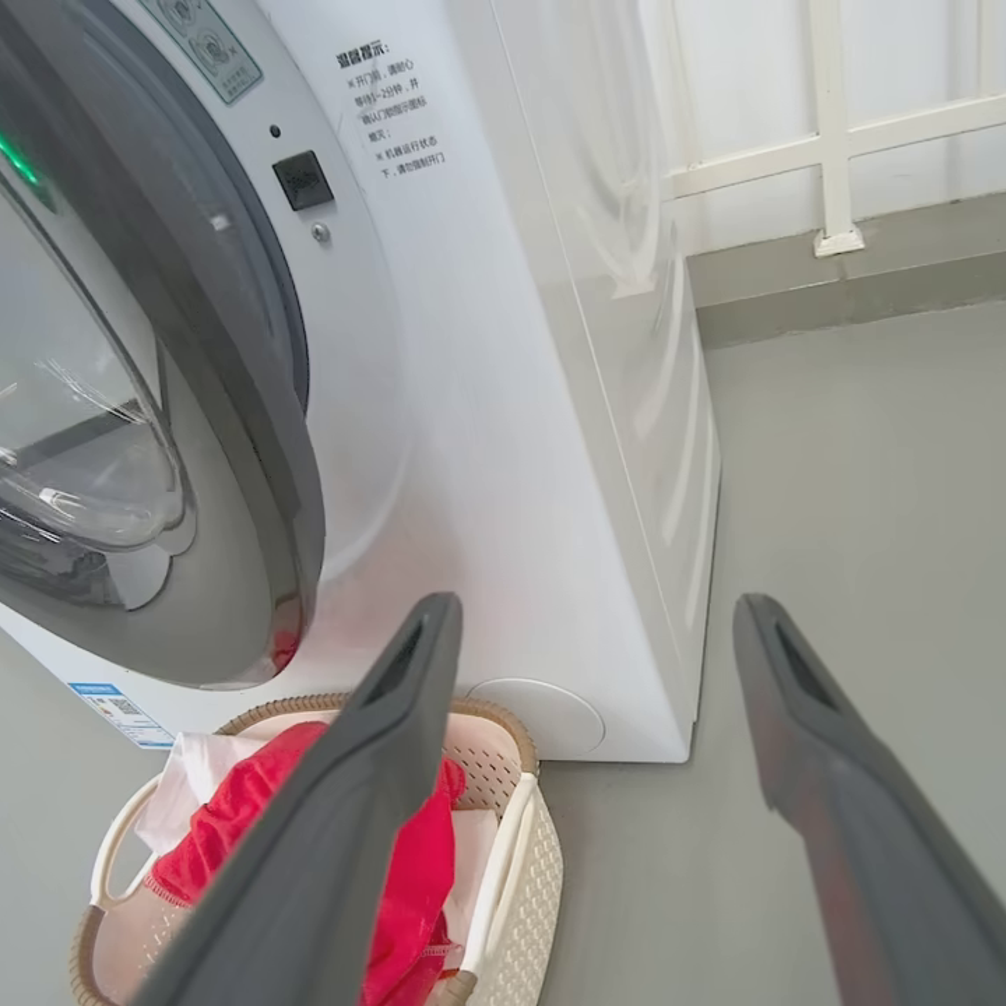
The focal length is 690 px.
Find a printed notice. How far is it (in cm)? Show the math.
Position in the image: (391, 106)
Opposite edges: (357, 120), (427, 95)
Size in the image = √((427 - 357)² + (120 - 95)²) = 74 px
Real size ≈ 3.1 cm
Distance = focal length × real size / size in the image = 690 × 3.1 / 74 = 28.9 cm
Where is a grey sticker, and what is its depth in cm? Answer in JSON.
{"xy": [218, 67], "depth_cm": 29.1}
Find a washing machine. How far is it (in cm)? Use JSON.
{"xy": [187, 281], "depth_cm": 22.7}
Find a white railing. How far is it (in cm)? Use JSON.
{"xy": [945, 120], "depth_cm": 104.3}
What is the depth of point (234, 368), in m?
0.25
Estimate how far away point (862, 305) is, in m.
1.06
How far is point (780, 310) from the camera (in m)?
1.10
